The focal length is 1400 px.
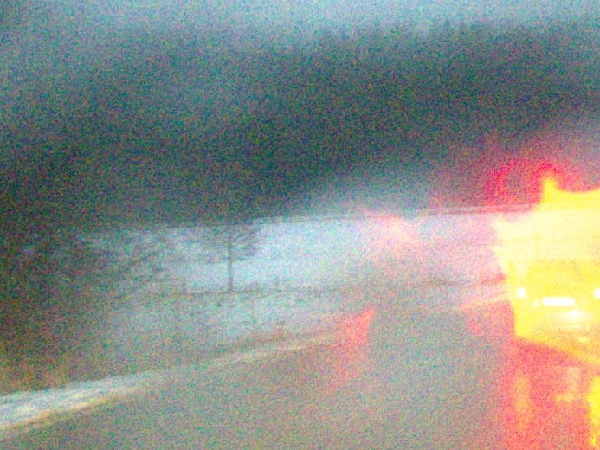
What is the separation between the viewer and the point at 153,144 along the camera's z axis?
79.0ft

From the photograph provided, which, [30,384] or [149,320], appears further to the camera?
[149,320]

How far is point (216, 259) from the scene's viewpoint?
84.4 ft

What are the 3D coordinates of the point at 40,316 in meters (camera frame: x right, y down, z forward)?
(-3.63, 1.24, 20.46)

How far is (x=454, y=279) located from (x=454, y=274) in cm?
23

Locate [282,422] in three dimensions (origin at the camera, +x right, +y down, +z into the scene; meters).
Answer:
(-0.16, 1.77, 13.28)

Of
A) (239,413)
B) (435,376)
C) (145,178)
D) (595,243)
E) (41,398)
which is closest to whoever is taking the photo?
(239,413)

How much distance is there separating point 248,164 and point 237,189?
590mm

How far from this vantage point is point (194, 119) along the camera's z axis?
77.1 feet

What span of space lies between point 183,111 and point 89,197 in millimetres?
2095

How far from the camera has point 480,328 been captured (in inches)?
892

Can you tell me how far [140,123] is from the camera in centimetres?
2405

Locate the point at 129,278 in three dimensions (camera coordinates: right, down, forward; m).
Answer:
(-2.94, 0.90, 25.14)

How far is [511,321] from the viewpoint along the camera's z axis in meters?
22.4

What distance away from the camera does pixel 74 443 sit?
473 inches

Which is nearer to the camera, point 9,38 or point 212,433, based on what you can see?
point 212,433

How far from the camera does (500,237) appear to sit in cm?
2251

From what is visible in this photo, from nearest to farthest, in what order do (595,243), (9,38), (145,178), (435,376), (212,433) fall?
(212,433)
(435,376)
(9,38)
(595,243)
(145,178)

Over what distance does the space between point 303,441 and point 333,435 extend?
1.19 feet

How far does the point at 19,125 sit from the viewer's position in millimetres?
24450

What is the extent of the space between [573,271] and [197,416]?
9923 mm

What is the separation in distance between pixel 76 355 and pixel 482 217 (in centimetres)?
672

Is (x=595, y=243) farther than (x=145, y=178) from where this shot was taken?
No
